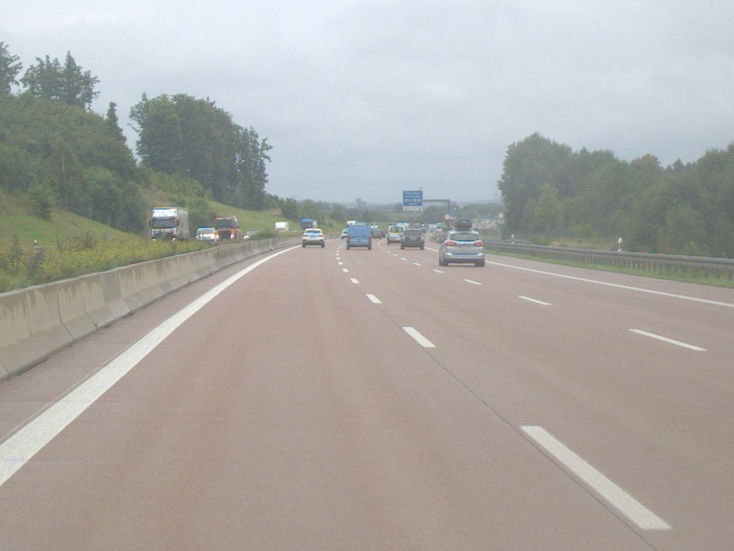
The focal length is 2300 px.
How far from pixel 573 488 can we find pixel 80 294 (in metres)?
17.1

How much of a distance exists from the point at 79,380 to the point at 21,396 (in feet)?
7.54

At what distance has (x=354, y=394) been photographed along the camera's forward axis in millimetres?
20910

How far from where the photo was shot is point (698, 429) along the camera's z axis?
18.0 meters

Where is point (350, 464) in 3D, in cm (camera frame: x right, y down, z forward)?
(-11, 121, 1487)

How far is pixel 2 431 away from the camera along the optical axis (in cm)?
1681

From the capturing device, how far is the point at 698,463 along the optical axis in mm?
15359

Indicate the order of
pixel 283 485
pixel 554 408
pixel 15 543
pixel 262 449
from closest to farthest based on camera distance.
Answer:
pixel 15 543, pixel 283 485, pixel 262 449, pixel 554 408

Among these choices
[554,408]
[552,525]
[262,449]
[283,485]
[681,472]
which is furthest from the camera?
[554,408]

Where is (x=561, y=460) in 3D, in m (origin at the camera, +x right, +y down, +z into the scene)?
(1.29, 1.22, 15.29)

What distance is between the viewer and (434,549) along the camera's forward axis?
1100 centimetres

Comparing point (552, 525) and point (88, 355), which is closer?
point (552, 525)

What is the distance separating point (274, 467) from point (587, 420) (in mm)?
4567

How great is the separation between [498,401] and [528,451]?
4.27m

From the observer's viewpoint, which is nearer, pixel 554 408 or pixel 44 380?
pixel 554 408

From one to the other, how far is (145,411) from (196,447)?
2897 millimetres

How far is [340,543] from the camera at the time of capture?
11.2 meters

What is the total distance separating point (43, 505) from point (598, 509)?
303 cm

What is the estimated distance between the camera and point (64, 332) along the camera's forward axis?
27010mm

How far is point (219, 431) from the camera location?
17.1 meters

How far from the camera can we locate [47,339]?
82.5ft

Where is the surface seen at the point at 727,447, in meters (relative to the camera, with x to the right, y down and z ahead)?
(2.56, 1.22, 16.44)

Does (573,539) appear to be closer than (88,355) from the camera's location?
Yes
